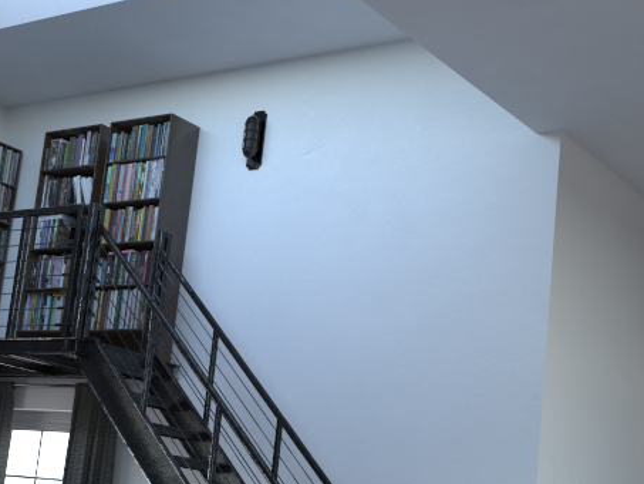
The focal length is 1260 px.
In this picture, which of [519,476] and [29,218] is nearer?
[519,476]

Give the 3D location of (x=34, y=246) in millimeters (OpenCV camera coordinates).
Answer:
(-2010, 35, 8749)

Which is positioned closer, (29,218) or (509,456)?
(509,456)

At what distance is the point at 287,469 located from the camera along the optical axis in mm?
7054

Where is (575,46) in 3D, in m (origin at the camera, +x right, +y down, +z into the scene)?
(1.15, -0.89, 5.86)

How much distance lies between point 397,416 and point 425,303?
2.15 ft

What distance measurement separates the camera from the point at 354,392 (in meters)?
7.28

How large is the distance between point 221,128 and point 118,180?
77cm

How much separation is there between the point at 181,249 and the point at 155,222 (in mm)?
266

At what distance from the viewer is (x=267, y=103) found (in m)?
8.22

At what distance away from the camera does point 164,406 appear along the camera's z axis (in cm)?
747

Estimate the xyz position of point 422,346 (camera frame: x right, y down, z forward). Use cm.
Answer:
(57, 59, 711)

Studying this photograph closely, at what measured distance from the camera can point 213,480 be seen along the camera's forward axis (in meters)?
6.63

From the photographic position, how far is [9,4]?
8.17 metres

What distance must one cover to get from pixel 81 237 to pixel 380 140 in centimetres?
189

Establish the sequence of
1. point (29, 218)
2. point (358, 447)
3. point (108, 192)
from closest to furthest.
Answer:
point (358, 447) < point (29, 218) < point (108, 192)

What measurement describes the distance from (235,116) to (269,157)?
45cm

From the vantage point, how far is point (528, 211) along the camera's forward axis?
695 cm

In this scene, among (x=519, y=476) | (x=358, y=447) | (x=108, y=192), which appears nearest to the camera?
(x=519, y=476)

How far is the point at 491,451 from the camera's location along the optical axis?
6.70 metres

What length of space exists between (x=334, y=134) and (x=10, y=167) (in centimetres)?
285

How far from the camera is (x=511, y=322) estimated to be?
6837 mm
